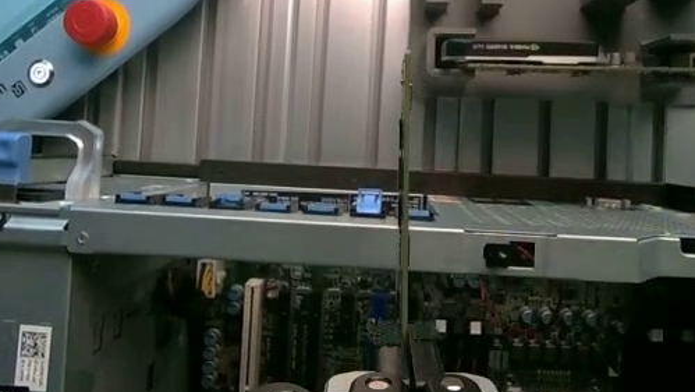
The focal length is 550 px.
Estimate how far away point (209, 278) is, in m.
0.338
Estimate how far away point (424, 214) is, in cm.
23.6
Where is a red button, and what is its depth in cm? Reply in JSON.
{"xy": [89, 20], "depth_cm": 33.0}
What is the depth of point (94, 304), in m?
0.236
